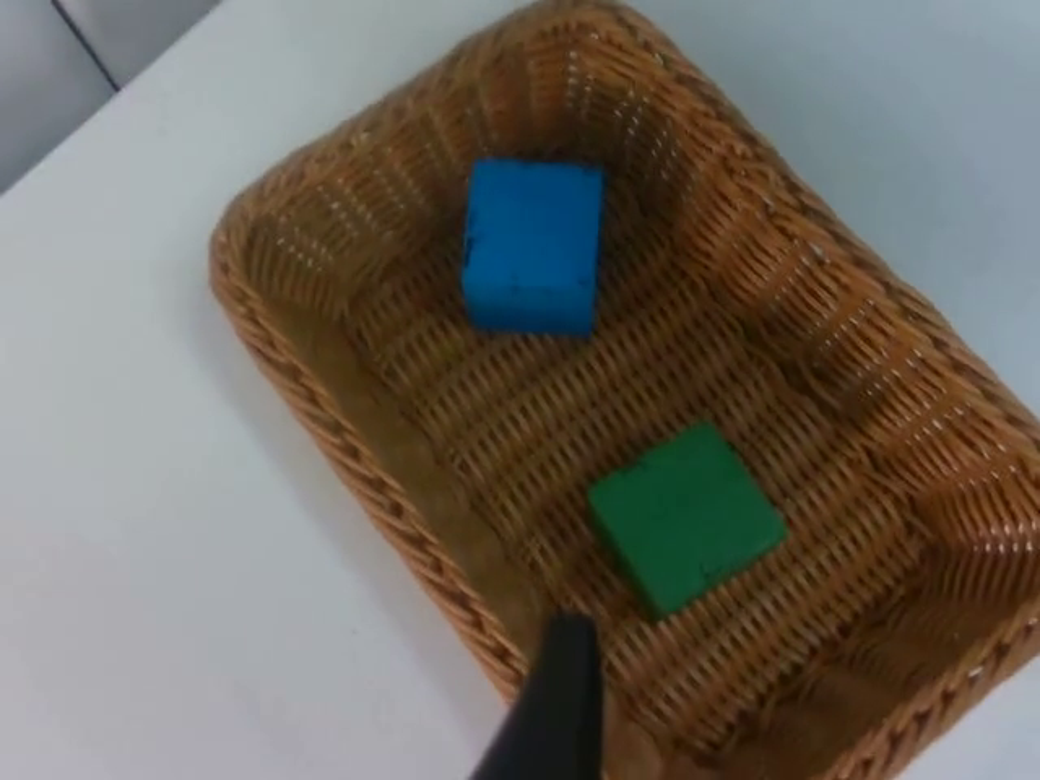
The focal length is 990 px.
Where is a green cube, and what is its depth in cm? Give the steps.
Pixel: (684, 515)
Edge pixels: (619, 559), (747, 473)
Apparent size = √((747 − 619)² + (559 − 473)²) = 154 px
Real size ≈ 5.2 cm
Distance = focal length × real size / apparent size = 990 × 5.2 / 154 = 33.4 cm
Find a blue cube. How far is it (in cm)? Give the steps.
Pixel: (532, 220)
Edge pixels: (525, 333), (537, 162)
Apparent size = √((537 − 525)² + (333 − 162)²) = 171 px
Real size ≈ 6.8 cm
Distance = focal length × real size / apparent size = 990 × 6.8 / 171 = 39.4 cm
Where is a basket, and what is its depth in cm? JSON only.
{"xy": [749, 316], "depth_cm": 40.3}
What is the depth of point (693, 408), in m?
0.40
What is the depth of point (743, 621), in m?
0.37
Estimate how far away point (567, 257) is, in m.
0.36
